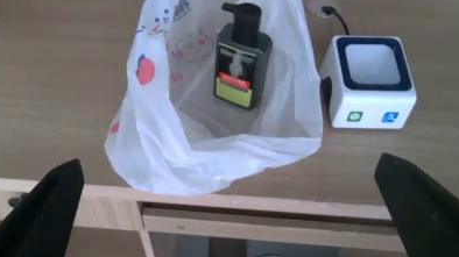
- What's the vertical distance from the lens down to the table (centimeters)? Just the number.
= 38.7
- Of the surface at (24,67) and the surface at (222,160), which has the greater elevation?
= surface at (222,160)
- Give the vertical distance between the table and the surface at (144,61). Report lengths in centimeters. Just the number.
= 13.8
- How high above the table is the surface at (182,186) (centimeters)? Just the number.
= 5.3
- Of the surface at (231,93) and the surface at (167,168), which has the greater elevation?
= surface at (167,168)
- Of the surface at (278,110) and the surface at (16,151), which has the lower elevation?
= surface at (16,151)
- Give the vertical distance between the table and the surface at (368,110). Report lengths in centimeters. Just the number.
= 3.4
